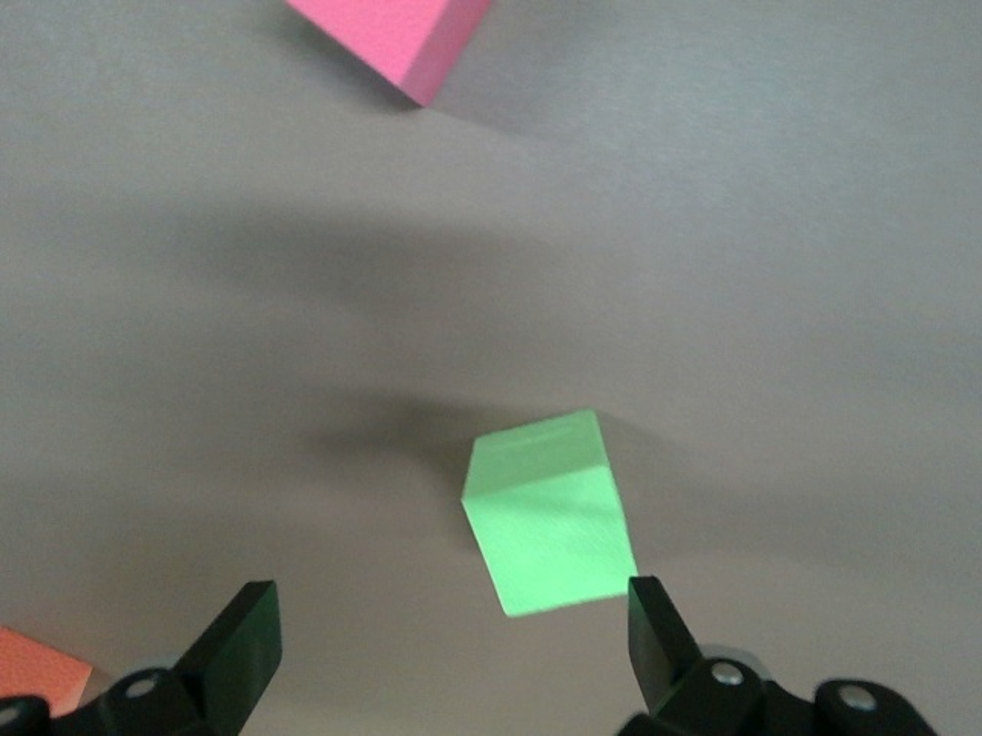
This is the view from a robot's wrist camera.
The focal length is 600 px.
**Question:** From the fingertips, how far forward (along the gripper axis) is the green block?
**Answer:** 60 mm

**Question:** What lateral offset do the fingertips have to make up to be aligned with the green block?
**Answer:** right by 32 mm

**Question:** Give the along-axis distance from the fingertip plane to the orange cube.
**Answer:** 167 mm

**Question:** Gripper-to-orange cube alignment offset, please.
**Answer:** left by 257 mm / down by 133 mm

